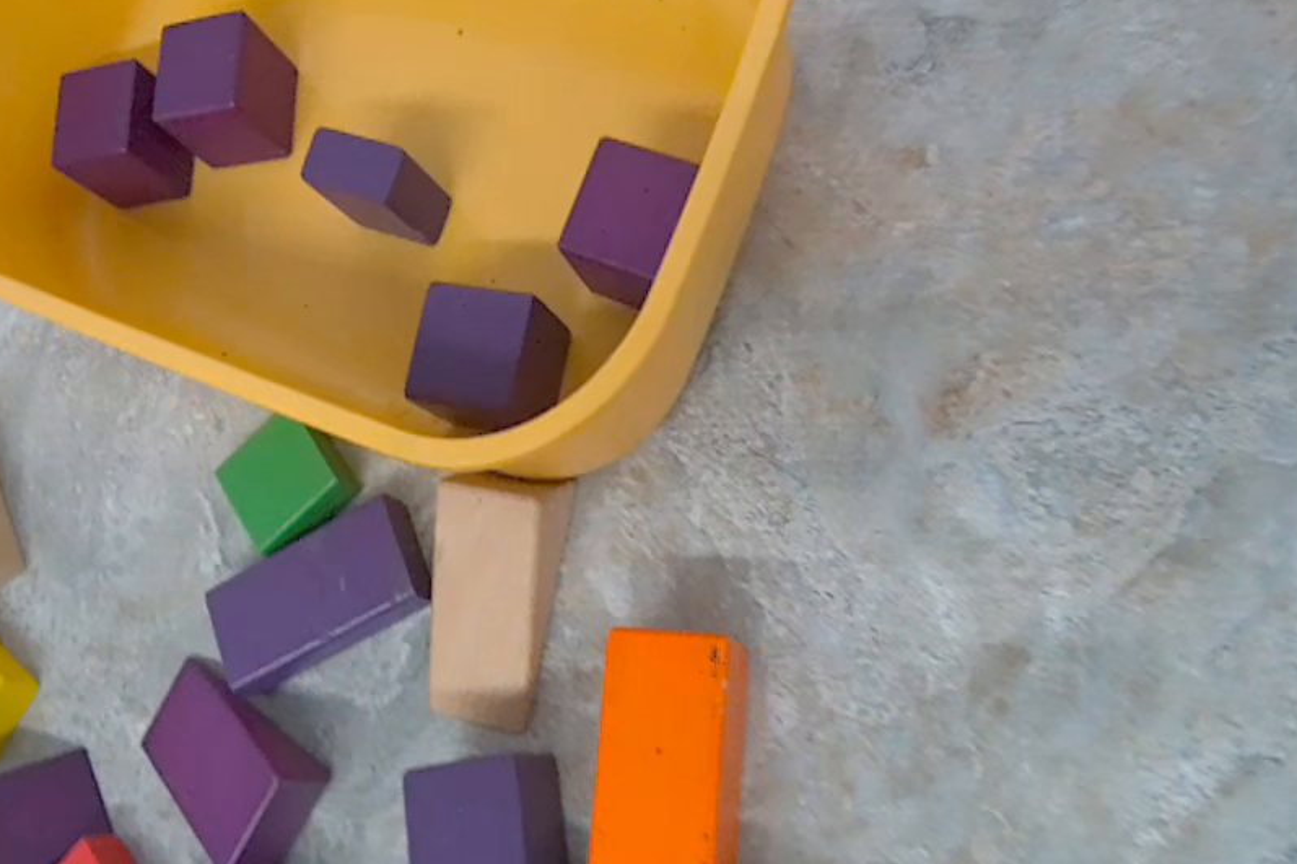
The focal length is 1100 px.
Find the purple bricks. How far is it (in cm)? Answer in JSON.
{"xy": [225, 85], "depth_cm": 31.1}
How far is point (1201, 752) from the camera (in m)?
0.244
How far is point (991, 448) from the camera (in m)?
0.268
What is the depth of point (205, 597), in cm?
30.7
